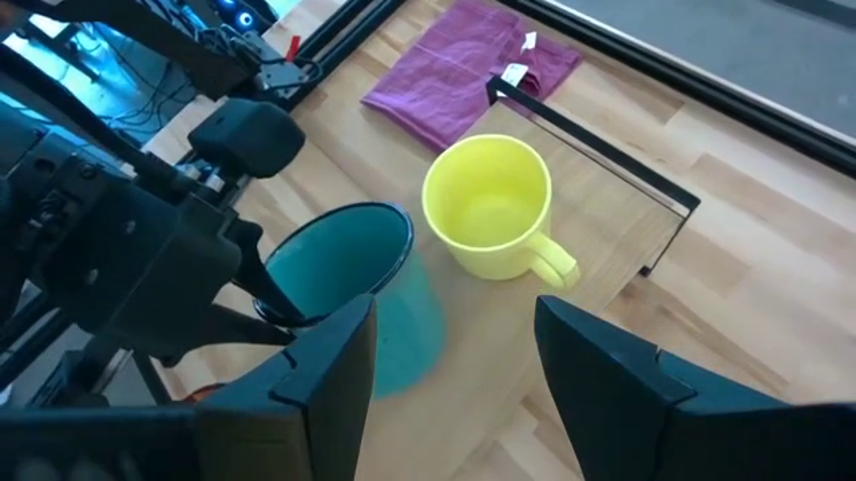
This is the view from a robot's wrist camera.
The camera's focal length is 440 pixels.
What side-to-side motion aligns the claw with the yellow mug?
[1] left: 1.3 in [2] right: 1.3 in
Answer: 2
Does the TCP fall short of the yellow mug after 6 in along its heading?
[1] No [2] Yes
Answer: 2
